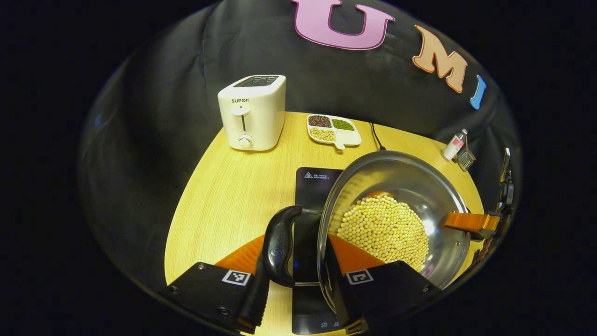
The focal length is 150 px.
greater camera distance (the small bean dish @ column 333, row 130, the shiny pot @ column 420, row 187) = small bean dish
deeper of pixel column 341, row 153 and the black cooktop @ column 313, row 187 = pixel column 341, row 153
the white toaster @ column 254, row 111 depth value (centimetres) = 25.1
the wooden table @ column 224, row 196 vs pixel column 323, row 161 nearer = wooden table @ column 224, row 196
